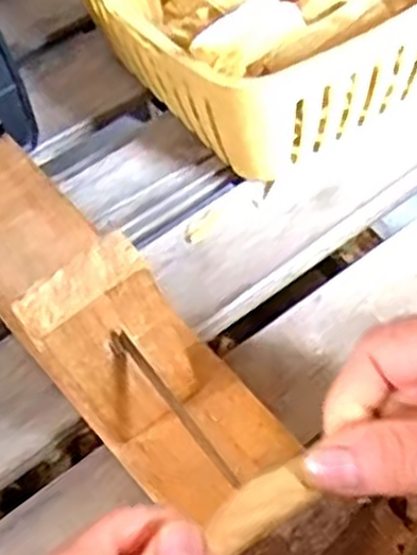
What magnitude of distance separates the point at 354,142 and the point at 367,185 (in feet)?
0.079

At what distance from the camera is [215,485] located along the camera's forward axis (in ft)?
1.079

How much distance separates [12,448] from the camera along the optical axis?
372 mm

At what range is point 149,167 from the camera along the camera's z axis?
17.48 inches

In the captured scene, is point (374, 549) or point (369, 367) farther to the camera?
point (374, 549)

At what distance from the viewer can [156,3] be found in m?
0.446

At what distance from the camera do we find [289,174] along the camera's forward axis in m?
0.425

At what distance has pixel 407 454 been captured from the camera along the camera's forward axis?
0.253 m

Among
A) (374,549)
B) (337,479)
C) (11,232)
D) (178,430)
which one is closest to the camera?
(337,479)

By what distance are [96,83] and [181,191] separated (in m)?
0.092

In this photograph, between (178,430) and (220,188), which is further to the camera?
(220,188)

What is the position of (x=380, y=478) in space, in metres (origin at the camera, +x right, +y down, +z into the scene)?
(0.054, 0.063, 0.256)

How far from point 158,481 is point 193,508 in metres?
0.018

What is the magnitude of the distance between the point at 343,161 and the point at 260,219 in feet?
0.175

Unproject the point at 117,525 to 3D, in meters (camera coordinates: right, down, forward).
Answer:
(-0.027, 0.075, 0.249)

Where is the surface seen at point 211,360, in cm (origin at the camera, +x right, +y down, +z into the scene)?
(0.1, 3.5, 35.5)

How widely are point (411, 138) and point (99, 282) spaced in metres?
0.238

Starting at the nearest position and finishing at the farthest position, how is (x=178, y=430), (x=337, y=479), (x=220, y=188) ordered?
(x=337, y=479)
(x=178, y=430)
(x=220, y=188)

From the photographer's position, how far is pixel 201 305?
0.404 meters

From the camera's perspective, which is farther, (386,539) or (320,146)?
(320,146)

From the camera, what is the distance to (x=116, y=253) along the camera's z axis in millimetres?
270

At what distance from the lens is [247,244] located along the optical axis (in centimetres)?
42.0

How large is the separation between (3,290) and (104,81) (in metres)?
0.157
